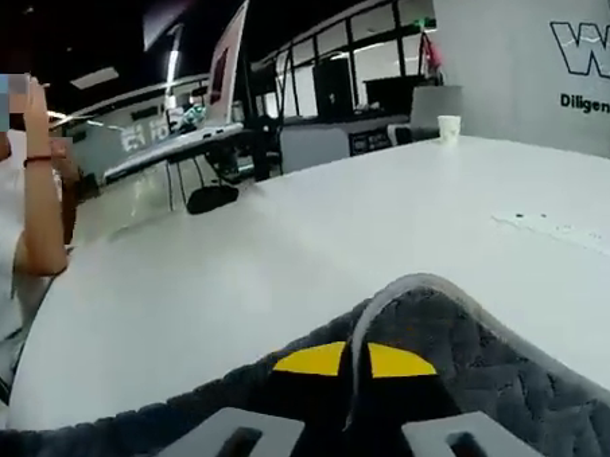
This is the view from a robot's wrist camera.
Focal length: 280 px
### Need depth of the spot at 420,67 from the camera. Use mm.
2155 millimetres

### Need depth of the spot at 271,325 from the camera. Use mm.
203 millimetres

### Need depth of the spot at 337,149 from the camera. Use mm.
2225 millimetres

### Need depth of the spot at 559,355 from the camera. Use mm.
108 millimetres

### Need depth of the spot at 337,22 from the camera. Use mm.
3778 millimetres

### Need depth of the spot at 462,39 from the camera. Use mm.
1772 millimetres

